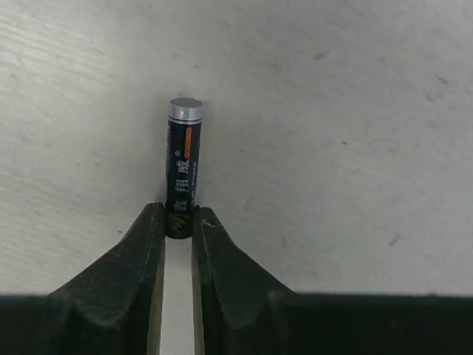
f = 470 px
Distance from the end of the fingers to the dark battery seen at (182,159), please. (in cm) Number only.
Answer: 2.2
